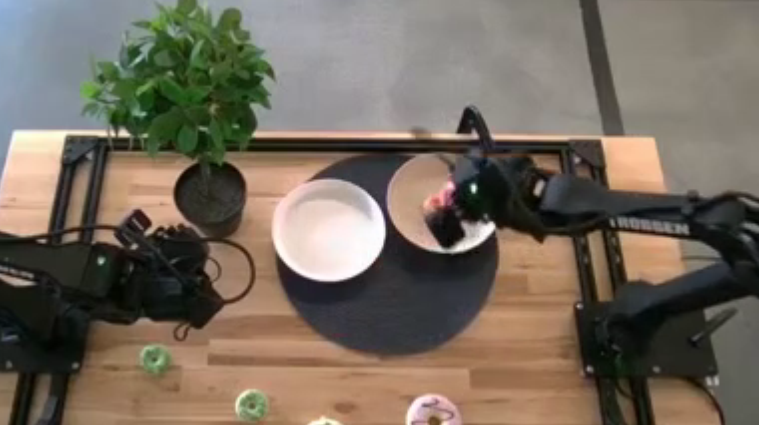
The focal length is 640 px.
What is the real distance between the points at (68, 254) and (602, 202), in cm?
63.0
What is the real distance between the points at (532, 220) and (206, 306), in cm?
42.3
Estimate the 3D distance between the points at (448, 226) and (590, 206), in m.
0.226
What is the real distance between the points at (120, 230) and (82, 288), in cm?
17.9
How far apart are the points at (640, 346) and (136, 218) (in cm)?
74.3
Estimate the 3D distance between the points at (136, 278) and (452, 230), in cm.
46.5
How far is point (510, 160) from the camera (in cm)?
95.8
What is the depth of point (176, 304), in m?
0.749
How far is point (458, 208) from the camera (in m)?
0.963
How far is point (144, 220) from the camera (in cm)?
86.8
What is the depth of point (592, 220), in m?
0.783
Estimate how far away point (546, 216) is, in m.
0.796
